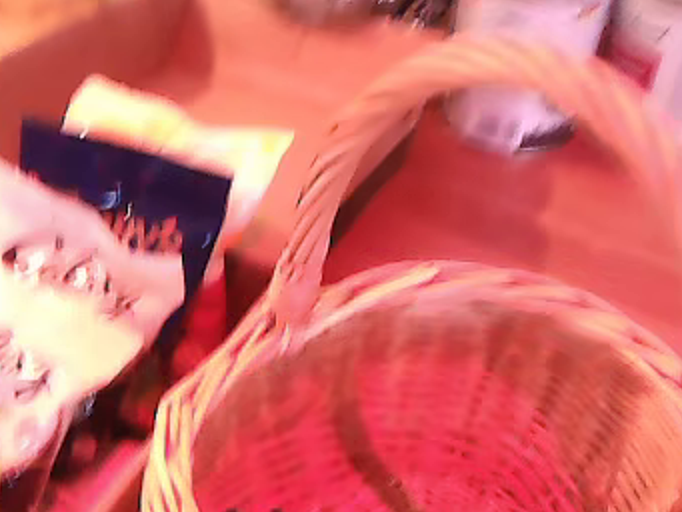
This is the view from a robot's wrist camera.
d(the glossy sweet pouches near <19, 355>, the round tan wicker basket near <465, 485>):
21.3 cm
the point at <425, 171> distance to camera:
64.5 cm
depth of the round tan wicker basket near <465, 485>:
42.2 cm
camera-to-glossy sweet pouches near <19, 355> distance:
39.2 cm
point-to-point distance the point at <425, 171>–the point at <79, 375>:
33.1 cm
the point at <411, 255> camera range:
57.6 cm
